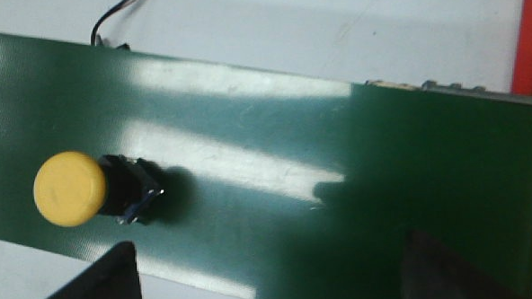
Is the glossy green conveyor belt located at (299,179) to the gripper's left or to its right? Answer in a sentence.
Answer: The side of the gripper that the glossy green conveyor belt located at (299,179) is on is the right.
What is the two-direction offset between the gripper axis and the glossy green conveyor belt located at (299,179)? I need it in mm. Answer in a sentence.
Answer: It's 17 millimetres right and 42 millimetres down in the gripper's frame.
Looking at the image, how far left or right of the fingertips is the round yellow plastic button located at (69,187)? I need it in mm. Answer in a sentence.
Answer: In the left-right direction, the round yellow plastic button located at (69,187) is displaced from the claw by 96 millimetres left.
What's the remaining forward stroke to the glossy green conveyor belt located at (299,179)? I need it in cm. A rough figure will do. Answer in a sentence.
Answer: Moving straight along its axis, the tool tip reaches the level of the glossy green conveyor belt located at (299,179) after 15 centimetres.
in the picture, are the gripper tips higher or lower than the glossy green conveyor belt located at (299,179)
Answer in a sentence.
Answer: The gripper tips are lower in the picture.
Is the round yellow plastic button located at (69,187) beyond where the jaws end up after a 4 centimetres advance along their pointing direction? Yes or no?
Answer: yes
